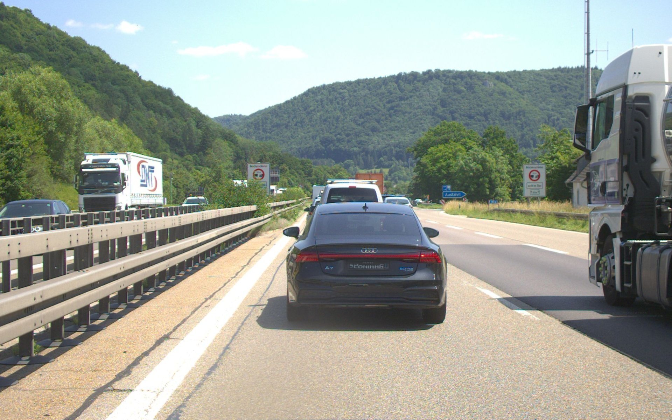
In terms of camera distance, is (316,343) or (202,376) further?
(316,343)

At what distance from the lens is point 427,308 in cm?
1305

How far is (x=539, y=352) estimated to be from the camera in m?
11.7

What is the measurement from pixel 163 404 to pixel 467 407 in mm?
2183

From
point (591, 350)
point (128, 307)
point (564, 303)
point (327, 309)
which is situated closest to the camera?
point (591, 350)

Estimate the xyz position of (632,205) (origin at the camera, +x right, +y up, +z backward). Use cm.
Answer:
(398, 0, -1597)

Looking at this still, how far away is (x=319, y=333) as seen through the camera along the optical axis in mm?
13080

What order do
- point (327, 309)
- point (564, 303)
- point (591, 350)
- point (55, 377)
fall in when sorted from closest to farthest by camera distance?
point (55, 377) < point (591, 350) < point (327, 309) < point (564, 303)

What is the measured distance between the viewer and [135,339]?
40.9 feet

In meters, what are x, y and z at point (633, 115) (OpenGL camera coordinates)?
(3.94, 1.18, -15.75)

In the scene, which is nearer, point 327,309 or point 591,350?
point 591,350

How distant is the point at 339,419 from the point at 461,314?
756 centimetres

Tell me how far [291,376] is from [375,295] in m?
3.01

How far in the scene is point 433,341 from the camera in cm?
1258

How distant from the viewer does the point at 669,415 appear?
837cm

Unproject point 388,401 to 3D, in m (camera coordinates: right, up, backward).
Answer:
(0.40, -1.42, -8.76)

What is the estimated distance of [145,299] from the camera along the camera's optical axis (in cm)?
1708

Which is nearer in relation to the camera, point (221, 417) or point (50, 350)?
point (221, 417)

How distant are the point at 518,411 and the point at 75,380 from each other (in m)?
3.61

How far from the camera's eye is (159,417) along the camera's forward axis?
26.7 feet

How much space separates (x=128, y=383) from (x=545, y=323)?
20.9 feet

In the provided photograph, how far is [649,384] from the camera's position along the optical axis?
32.3 ft

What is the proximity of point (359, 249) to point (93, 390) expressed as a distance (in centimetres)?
435
